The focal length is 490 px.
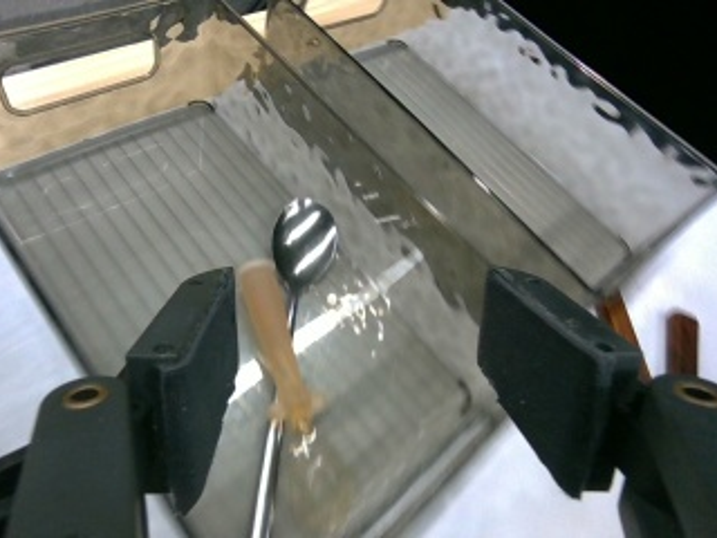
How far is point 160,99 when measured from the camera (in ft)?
0.96

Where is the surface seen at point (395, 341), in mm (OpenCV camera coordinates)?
(19, 39, 264)

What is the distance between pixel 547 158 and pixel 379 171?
0.649 feet

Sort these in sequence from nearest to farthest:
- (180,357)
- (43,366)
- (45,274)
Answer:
(180,357), (43,366), (45,274)

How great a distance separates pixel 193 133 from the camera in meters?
0.30

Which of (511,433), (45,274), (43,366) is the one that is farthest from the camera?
(511,433)

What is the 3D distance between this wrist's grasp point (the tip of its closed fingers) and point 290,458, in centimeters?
13.3

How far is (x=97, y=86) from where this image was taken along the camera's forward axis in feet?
0.85

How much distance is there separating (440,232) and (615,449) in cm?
15.1

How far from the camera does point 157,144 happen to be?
291 mm

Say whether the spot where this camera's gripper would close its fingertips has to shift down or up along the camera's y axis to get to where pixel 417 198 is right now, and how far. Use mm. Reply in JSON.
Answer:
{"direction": "up", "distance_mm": 39}

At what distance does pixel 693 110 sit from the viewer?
0.63 m

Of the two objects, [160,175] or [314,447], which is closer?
[314,447]

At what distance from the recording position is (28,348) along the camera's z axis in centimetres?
21.0

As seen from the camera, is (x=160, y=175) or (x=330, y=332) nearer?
(x=330, y=332)

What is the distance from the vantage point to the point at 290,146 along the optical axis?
279 mm

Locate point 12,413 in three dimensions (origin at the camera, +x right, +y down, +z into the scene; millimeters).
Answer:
(-147, 61, 194)

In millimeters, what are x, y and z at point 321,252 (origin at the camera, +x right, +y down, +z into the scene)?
(-20, -9, 251)

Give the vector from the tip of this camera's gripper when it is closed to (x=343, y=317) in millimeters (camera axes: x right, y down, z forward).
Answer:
(-9, 18, 149)

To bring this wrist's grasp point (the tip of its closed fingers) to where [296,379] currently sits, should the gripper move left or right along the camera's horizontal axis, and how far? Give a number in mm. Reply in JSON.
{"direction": "left", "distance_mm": 30}

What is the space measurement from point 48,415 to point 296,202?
0.22m

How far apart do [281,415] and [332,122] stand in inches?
5.65

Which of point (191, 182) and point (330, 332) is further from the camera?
point (191, 182)

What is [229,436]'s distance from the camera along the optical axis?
0.704ft

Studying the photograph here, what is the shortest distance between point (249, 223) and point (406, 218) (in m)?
0.10

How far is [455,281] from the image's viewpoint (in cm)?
22.8

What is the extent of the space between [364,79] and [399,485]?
0.21m
